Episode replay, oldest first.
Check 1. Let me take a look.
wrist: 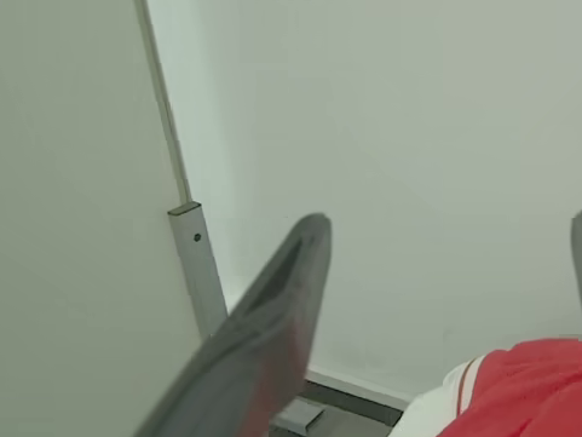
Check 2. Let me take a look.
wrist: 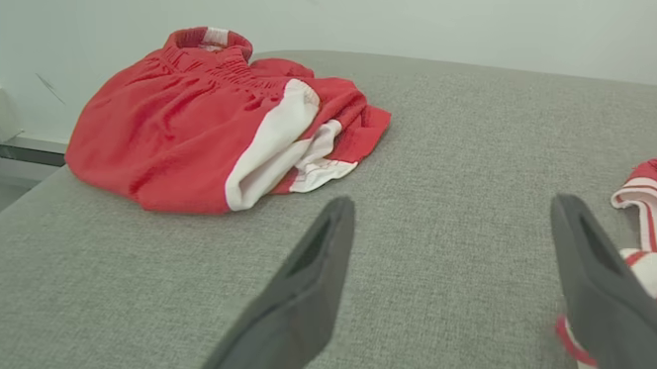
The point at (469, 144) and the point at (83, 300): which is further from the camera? the point at (469, 144)
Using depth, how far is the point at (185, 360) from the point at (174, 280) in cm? 4.9 cm
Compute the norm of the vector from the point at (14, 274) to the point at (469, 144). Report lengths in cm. 26.3 cm
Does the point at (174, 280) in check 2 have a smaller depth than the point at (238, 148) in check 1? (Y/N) Y
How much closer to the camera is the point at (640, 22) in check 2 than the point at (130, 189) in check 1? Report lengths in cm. 29.0 cm
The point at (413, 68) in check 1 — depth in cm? 67.7 cm
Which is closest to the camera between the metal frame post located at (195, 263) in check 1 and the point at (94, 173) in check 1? the point at (94, 173) in check 1
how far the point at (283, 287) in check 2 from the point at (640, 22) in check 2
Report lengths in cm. 61.7 cm
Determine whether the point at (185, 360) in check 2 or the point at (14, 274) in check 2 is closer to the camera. the point at (185, 360) in check 2
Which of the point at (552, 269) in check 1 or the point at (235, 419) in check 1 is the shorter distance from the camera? the point at (235, 419) in check 1
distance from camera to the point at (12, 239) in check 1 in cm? 72.3 cm
